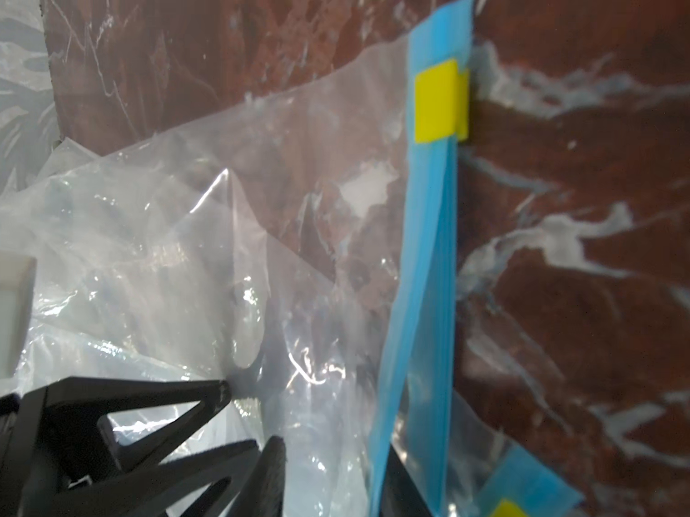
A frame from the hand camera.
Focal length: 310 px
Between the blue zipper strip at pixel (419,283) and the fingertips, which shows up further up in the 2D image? the blue zipper strip at pixel (419,283)
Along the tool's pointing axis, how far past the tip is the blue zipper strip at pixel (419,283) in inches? about 0.6 inches
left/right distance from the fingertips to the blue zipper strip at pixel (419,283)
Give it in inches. 1.0 inches to the right
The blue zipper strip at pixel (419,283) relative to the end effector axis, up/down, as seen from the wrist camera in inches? 1.8 inches up
